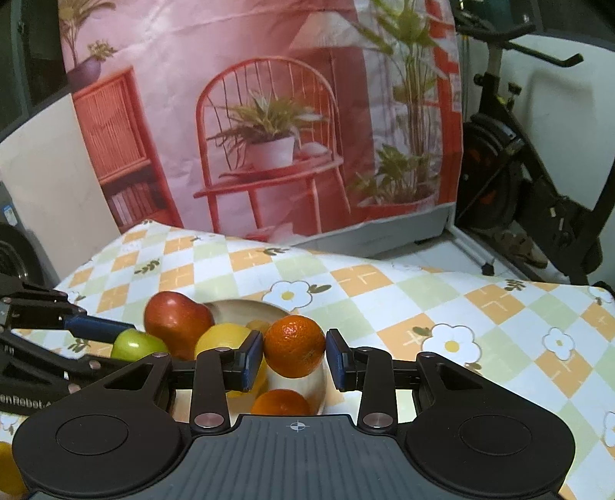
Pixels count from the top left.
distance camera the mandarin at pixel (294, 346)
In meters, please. 0.138 meters
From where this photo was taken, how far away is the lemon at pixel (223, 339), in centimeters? 20.4 centimeters
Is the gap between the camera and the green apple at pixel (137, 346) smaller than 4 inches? nope
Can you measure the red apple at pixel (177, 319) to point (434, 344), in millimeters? 229 millimeters
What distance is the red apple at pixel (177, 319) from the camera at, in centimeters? 23.0 centimeters
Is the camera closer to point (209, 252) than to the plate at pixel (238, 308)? nope
